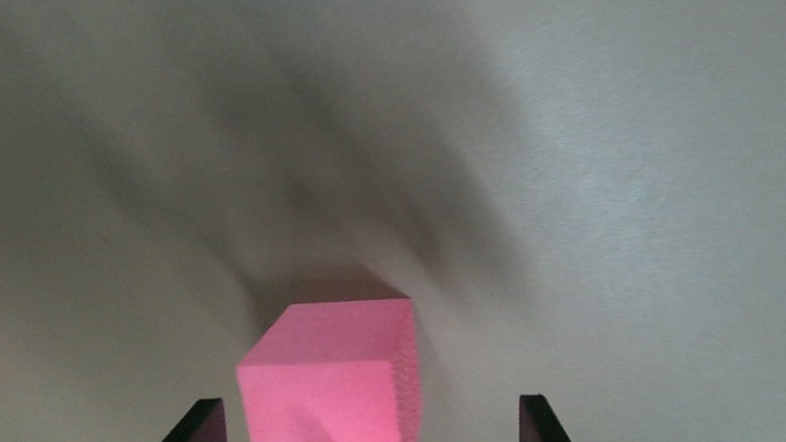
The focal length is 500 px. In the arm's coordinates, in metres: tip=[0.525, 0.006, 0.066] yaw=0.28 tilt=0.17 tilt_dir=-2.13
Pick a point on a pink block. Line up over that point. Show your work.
Pink block: pixel (330, 383)
Spot straight below the gripper: (382, 374)
Offset right in the picture ≈ -0.019 m
Offset up in the picture ≈ -0.004 m
Picture right, in the arm's axes = (cos(yaw), sin(yaw)) = (cos(0.28), sin(0.28)) = (0.961, 0.276)
Picture up, in the arm's axes = (-sin(yaw), cos(yaw)) = (-0.276, 0.961)
Move = offset right × picture right + offset up × picture up = -0.019 × (0.961, 0.276) + (-0.004) × (-0.276, 0.961) = (-0.017, -0.009) m
New position = tip + move = (0.525, 0.006) + (-0.017, -0.009) = (0.508, -0.003) m
Length of the move = √((-0.017)² + (-0.009)²) = 0.019 m
Already lined up (within 0.02 m)? 0.019 < 0.02, so yes
